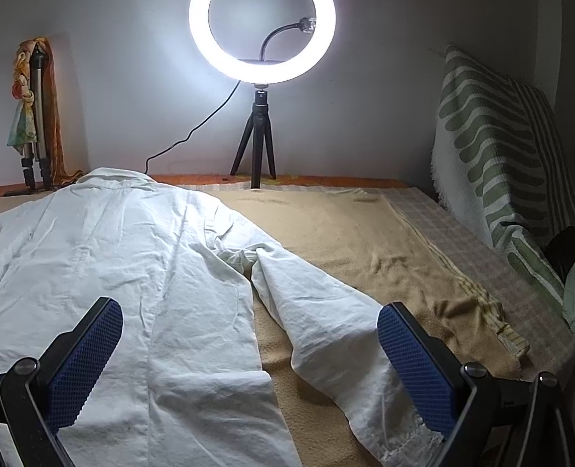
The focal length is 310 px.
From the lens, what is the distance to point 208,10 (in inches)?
17.07

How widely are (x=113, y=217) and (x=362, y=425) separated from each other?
44.1 centimetres

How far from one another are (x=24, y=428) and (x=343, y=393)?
0.837 feet

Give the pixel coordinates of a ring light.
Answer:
(262, 11)

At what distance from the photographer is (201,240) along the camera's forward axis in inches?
16.21

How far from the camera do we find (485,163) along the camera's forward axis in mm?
603

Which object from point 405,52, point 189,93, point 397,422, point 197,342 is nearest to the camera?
point 397,422

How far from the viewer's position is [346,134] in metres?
0.712

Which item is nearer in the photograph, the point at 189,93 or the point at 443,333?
the point at 443,333

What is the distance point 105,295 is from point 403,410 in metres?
0.327

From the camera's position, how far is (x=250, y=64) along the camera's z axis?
503 mm

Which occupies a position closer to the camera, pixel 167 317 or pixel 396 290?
pixel 167 317

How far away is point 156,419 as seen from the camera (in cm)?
19.8

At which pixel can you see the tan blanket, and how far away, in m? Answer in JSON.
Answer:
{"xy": [371, 249], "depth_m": 0.467}

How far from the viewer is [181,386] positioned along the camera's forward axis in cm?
22.3

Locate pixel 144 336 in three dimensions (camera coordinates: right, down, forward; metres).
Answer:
(-0.137, 0.104, 0.268)

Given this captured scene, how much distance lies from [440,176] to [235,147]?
1.688 ft

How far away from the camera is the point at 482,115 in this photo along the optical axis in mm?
601

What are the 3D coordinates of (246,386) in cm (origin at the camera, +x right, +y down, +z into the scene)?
(-3.0, 12.5, 22.8)
